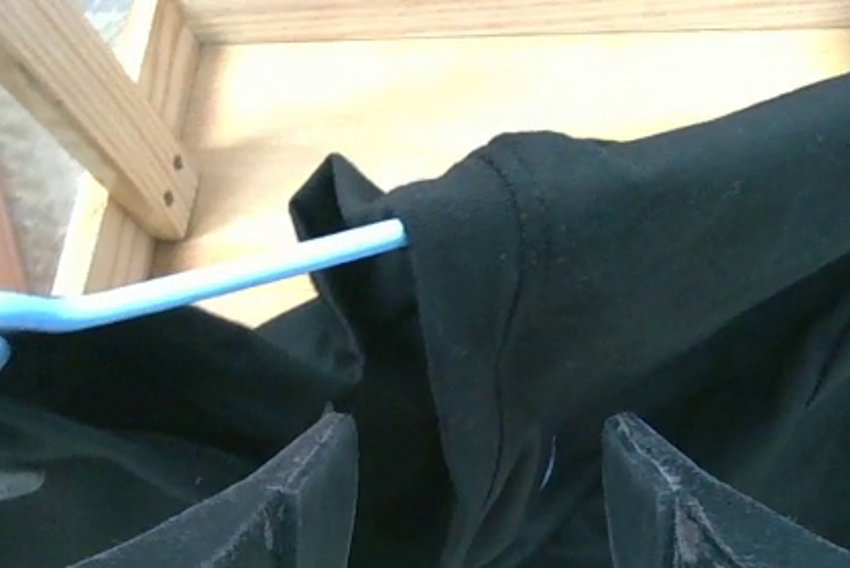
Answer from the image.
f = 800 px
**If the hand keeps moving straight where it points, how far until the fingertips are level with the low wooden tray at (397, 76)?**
0.306 m

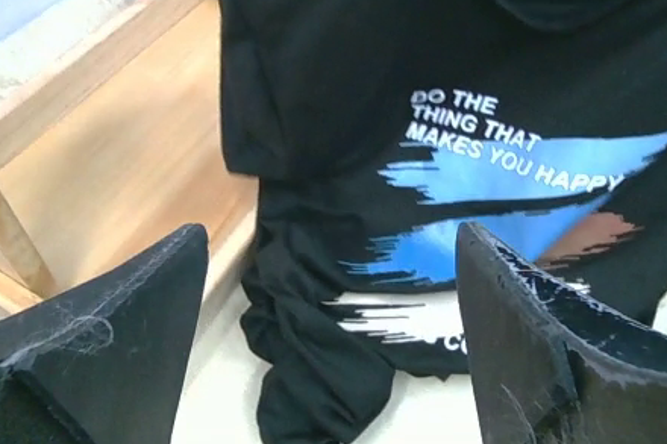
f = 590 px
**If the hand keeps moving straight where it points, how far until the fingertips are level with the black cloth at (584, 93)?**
0.173 m

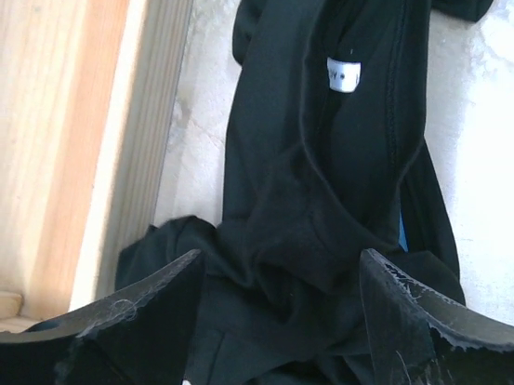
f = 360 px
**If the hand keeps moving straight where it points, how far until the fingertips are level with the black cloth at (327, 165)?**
0.055 m

